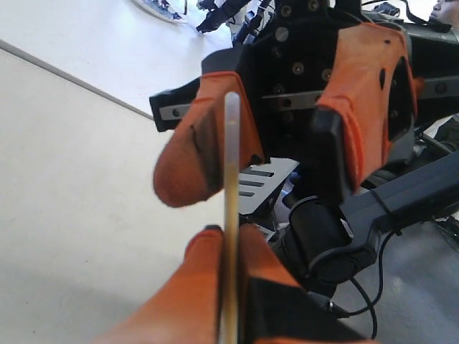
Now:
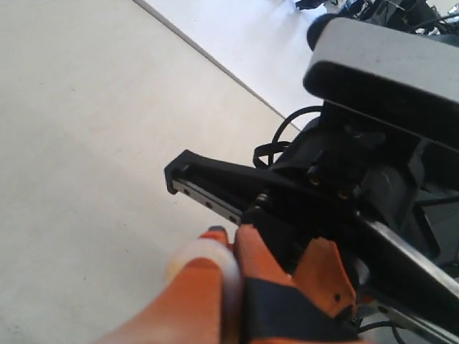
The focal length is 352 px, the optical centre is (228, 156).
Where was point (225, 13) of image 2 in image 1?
[123, 50]
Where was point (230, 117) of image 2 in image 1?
[140, 154]
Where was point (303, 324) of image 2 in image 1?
on the gripper
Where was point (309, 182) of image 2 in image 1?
moved
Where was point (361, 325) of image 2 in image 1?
hidden
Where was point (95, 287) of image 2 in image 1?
out of view
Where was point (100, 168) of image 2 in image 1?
out of view
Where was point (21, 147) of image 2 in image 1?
out of view
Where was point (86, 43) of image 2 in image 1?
out of view
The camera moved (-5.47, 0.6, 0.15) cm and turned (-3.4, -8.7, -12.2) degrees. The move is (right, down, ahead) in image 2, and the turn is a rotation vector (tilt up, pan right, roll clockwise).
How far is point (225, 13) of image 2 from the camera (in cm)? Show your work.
Same point in image 1: (123, 50)
Lens distortion: small
Without the rotation = (123, 50) rotated by (3.4, 8.7, 12.2) degrees = (204, 16)
Parallax in x = 204 − 225 = -21 px
Pixels from centre = 204 − 228 = -24 px
Depth = (focal length × move right − pixels from centre × move ahead) ÷ parallax = (352 × (-5.47) − (-24) × 0.15) ÷ (-21) = (-1925.44 − (-3.6)) ÷ (-21) = -1921.84 ÷ (-21) = 91.5 cm
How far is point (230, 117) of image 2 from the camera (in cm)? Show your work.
Same point in image 1: (140, 154)
Lens distortion: small
Without the rotation = (140, 154) rotated by (3.4, 8.7, 12.2) degrees = (199, 121)
Parallax in x = 199 − 230 = -31 px
Pixels from centre = 199 − 228 = -29 px
Depth = (focal length × move right − pixels from centre × move ahead) ÷ parallax = (352 × (-5.47) − (-29) × 0.15) ÷ (-31) = (-1925.44 − (-4.35)) ÷ (-31) = -1921.09 ÷ (-31) = 62.0 cm
